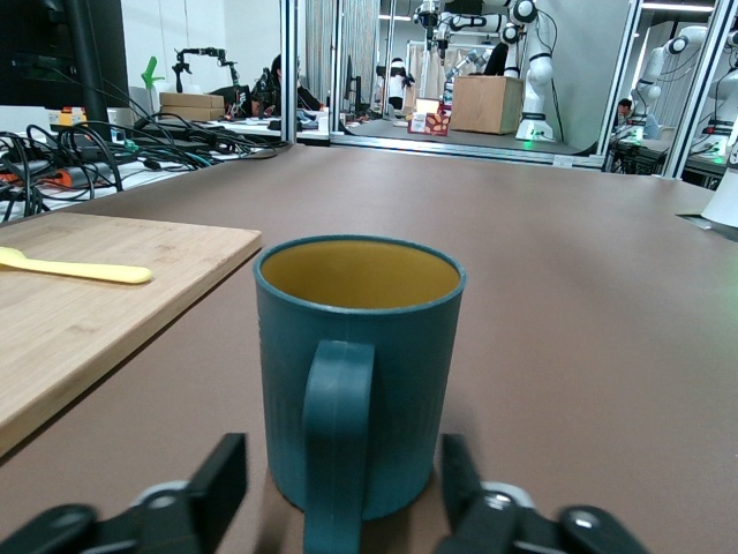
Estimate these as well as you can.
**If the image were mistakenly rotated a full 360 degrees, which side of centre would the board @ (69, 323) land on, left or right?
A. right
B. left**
B

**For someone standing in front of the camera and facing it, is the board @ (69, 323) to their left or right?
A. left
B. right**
B

